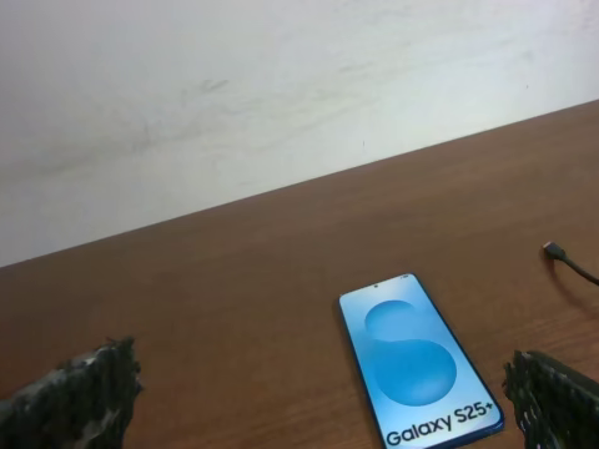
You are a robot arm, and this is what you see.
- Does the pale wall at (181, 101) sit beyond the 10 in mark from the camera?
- yes
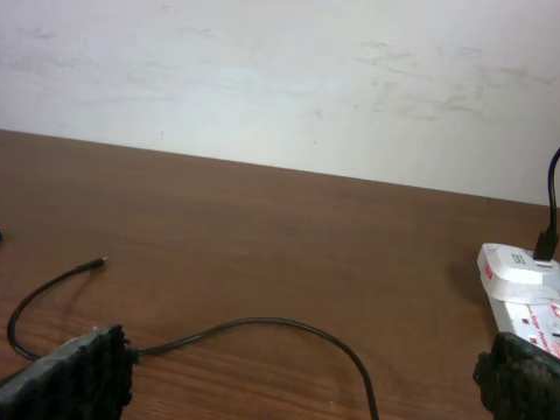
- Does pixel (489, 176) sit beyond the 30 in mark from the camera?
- no
